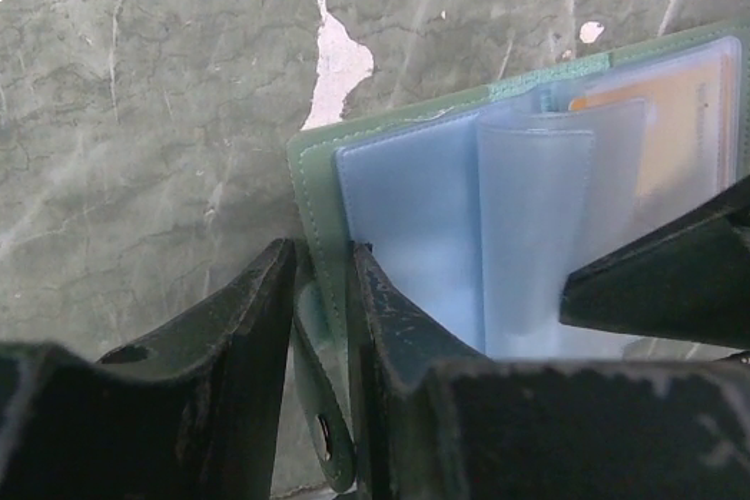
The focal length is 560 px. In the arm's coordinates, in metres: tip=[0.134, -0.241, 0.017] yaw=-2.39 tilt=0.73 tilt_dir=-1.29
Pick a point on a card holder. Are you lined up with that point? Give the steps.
Card holder: pixel (414, 199)
Going straight down, the gripper lands at: (335, 250)
Gap right in the image ~ 0.023 m
Gap up in the image ~ 0.013 m
Image right, in the arm's axes = (cos(yaw), sin(yaw)) = (cos(-2.39), sin(-2.39)) = (-0.731, -0.683)
Image up, in the arm's axes = (-sin(yaw), cos(yaw)) = (0.683, -0.731)
Move = gap right * image right + gap up * image up = 0.023 * (-0.731, -0.683) + 0.013 * (0.683, -0.731) = (-0.008, -0.025) m
Target = tip + move = (0.134, -0.241) + (-0.008, -0.025) = (0.126, -0.266) m
Length of the move = sqrt((-0.008)**2 + (-0.025)**2) = 0.026 m
Lined up (within 0.02 m)? 0.026 >= 0.02, so no
